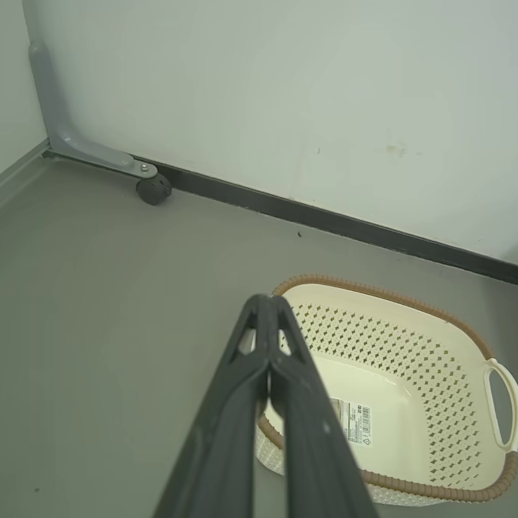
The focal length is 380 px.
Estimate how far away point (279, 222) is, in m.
0.782
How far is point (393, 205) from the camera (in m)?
0.726
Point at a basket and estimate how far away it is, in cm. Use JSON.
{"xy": [404, 360], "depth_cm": 55.9}
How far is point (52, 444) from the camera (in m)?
0.439
